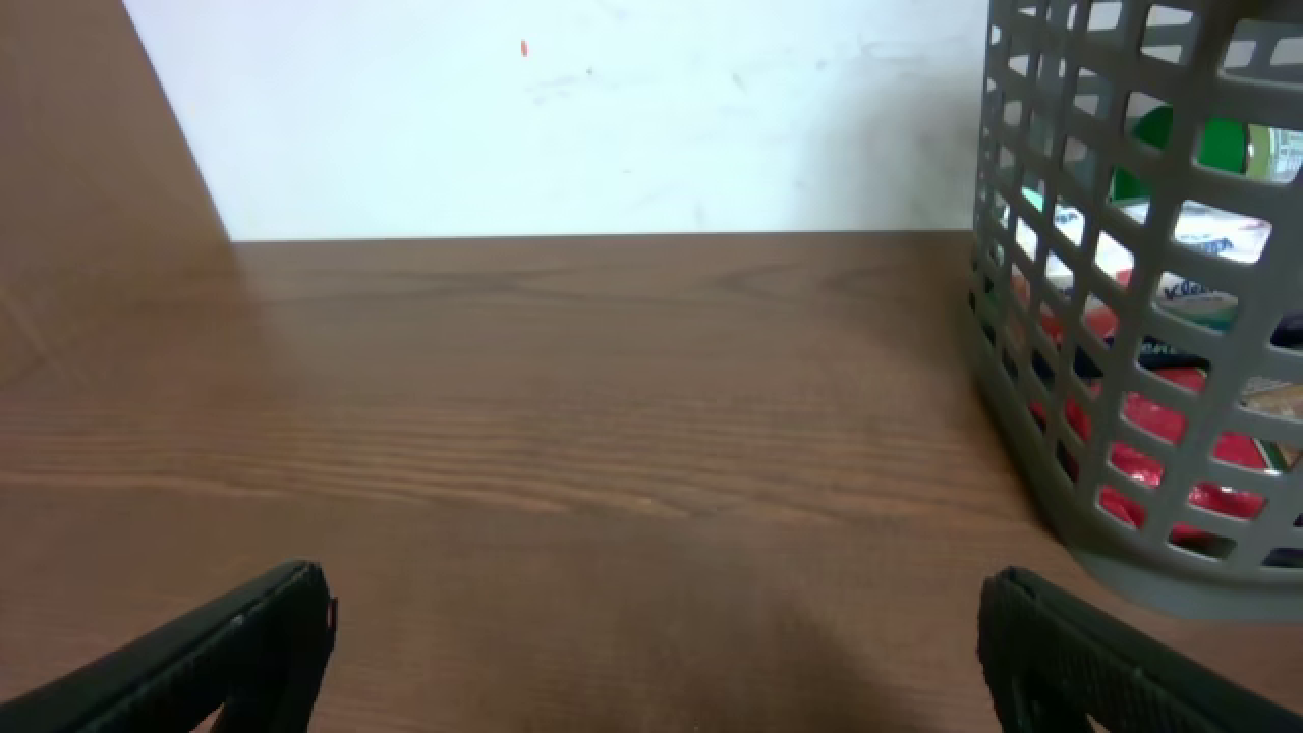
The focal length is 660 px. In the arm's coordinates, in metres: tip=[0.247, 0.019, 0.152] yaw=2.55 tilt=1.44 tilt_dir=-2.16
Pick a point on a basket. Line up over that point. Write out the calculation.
Basket: pixel (1124, 377)
Spot straight below the gripper: below the picture
Error right in the picture ≈ 0.160 m
Error up in the picture ≈ 0.127 m
Picture right, in the arm's axes = (cos(yaw), sin(yaw)) = (cos(2.55), sin(2.55)) = (-0.830, 0.558)
Picture up, in the arm's axes = (-sin(yaw), cos(yaw)) = (-0.558, -0.830)
Move = error right × picture right + error up × picture up = 0.160 × (-0.830, 0.558) + 0.127 × (-0.558, -0.830) = (-0.204, -0.016) m
Goal = tip + move = (0.247, 0.019) + (-0.204, -0.016) = (0.043, 0.003) m
Length of the move = √((-0.204)² + (-0.016)²) = 0.205 m
Lined up before the move (within 0.02 m)? 0.205 ≥ 0.02, so no
